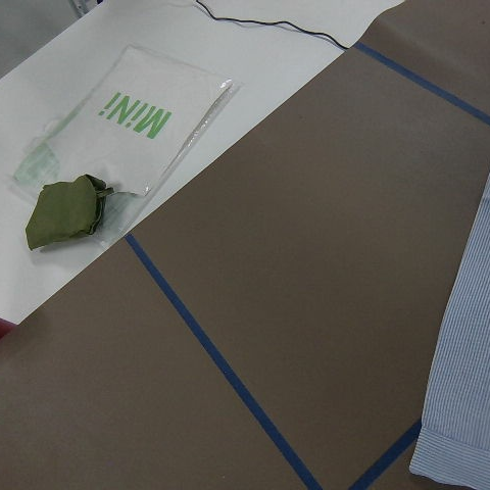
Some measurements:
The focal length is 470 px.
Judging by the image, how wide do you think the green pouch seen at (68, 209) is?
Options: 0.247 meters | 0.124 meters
0.124 meters
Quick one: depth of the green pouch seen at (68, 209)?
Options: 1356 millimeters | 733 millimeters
733 millimeters
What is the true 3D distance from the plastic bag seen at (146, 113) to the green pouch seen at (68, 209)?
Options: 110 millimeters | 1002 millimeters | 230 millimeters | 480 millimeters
230 millimeters
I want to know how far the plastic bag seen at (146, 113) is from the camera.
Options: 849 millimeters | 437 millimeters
849 millimeters
